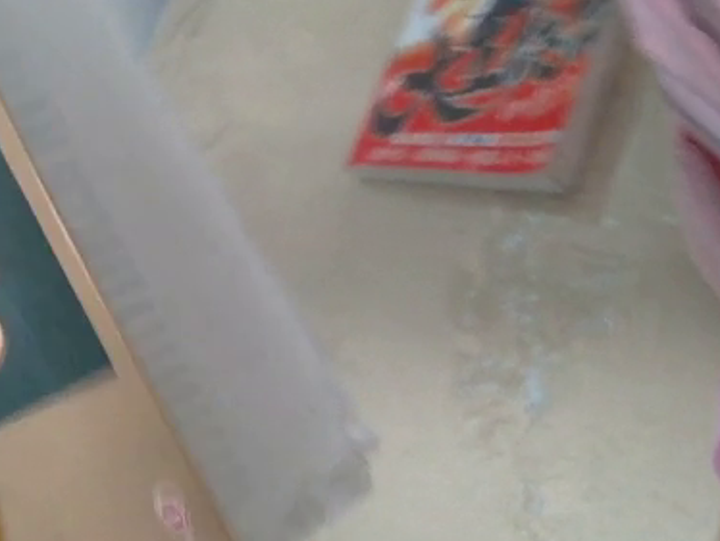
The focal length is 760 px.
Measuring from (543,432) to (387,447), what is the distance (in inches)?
3.23

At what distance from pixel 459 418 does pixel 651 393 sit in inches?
3.42

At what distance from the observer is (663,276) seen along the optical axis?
0.297 meters

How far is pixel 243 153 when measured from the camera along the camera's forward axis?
1.825 ft

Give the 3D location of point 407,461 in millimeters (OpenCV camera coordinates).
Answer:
(22, 87, 348)

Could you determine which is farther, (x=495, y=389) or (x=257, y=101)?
(x=257, y=101)

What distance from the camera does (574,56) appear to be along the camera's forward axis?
34.4 centimetres

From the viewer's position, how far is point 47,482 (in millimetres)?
140

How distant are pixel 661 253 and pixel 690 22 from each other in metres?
0.091

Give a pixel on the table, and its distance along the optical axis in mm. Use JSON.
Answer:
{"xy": [514, 351], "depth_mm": 331}

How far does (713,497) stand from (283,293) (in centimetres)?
26.7

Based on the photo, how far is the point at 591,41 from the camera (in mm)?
339

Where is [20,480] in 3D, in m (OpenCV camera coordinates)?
(-0.064, 0.039, 0.142)

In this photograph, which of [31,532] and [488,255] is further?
[488,255]

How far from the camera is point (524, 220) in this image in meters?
0.355

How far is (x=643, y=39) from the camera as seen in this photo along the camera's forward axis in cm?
24.7

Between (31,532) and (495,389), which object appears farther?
(495,389)

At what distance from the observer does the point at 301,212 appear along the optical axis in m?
0.478
